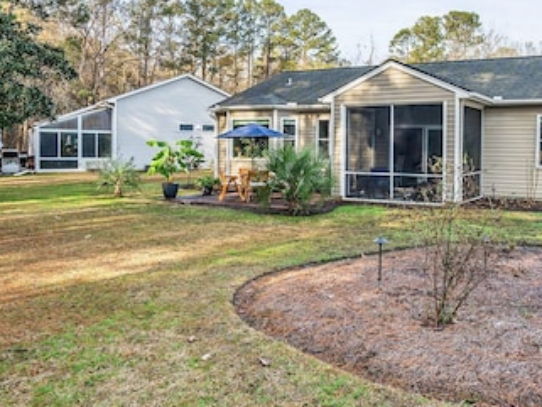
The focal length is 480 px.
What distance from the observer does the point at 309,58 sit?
126 ft

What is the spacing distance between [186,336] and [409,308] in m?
2.04

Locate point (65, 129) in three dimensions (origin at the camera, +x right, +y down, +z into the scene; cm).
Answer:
(-939, -367, 2530)

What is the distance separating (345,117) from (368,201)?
95.1 inches

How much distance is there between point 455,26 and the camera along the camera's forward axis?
3266 centimetres

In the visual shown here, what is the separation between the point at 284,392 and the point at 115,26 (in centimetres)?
3543

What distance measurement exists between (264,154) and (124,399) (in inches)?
392

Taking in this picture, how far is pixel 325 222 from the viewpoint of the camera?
34.0 ft

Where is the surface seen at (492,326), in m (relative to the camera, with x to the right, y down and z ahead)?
(1.94, 1.09, 4.06)

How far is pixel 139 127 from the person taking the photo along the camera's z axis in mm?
26346

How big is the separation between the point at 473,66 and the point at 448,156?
5250 millimetres

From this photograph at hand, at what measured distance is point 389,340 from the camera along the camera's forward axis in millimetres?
4027

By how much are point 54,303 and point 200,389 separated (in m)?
2.83

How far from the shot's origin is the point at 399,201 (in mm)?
12267

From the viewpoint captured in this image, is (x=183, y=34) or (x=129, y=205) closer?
(x=129, y=205)

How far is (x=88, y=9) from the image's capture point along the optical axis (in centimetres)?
3174

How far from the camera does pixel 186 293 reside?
5733 mm

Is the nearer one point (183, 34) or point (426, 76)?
point (426, 76)

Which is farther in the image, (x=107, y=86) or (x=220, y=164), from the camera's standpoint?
(x=107, y=86)

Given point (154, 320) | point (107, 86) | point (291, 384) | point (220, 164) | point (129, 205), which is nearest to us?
point (291, 384)

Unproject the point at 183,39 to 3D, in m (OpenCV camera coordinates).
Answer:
(-6.28, -12.36, 37.44)

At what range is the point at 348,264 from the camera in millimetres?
6554

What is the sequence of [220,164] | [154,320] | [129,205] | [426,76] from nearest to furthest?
[154,320] → [426,76] → [129,205] → [220,164]
